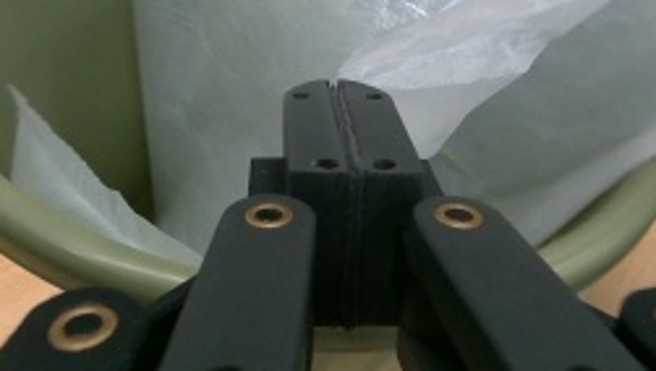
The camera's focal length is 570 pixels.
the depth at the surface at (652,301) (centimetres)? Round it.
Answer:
6
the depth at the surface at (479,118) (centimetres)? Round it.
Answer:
13
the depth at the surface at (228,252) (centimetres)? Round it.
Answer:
7
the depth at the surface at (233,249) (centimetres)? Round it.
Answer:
7
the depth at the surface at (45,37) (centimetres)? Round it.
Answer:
20
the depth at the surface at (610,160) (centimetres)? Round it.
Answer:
13
